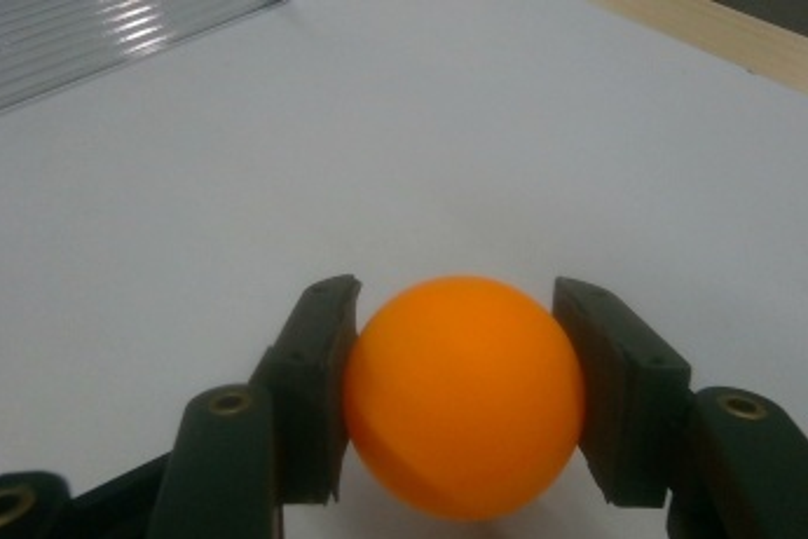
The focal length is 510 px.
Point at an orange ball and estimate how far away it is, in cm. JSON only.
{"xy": [464, 378], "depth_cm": 6.3}
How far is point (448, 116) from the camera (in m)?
0.204
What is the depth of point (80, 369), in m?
0.139
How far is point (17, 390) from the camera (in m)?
0.135
